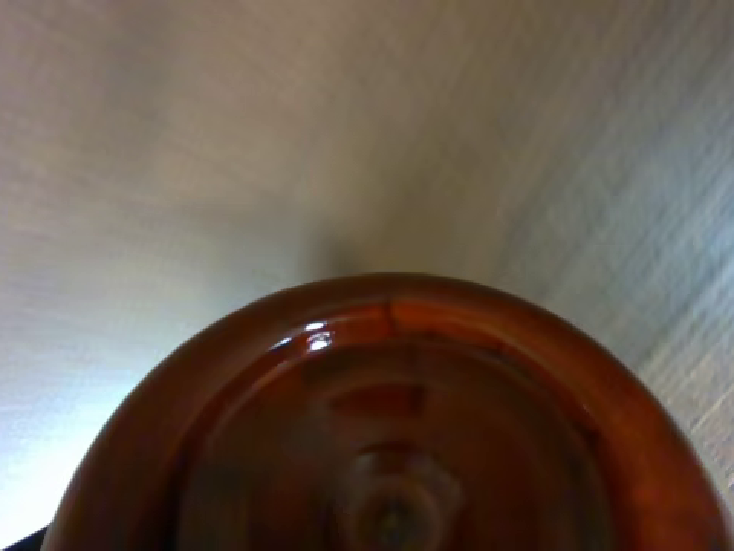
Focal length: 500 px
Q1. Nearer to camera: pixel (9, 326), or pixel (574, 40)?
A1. Pixel (574, 40)

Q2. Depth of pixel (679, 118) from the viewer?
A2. 109 mm

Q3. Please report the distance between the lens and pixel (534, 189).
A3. 116 mm

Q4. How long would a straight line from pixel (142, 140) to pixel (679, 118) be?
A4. 130 mm

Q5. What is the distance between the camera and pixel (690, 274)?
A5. 115 mm

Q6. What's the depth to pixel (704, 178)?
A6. 111 mm

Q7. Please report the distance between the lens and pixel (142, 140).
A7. 128 mm

